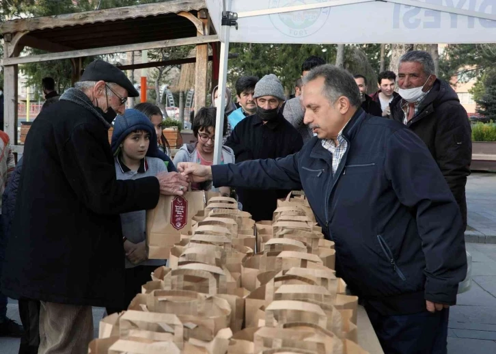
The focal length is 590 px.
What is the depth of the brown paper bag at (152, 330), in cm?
154.7
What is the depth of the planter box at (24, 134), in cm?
1018.0
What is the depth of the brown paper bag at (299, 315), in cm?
167.6
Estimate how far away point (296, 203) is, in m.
3.226
